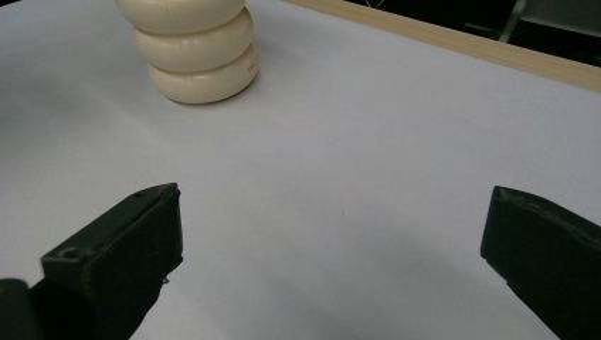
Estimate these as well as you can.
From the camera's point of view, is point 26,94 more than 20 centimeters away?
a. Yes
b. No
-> a
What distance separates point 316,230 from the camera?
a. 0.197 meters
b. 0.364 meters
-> a
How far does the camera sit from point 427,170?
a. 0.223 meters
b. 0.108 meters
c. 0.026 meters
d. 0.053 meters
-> a
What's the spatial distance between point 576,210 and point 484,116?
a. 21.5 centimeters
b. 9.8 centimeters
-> b
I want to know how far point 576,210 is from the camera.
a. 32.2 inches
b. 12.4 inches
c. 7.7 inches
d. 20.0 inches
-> c
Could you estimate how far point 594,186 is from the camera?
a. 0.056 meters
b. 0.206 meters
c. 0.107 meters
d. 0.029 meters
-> b
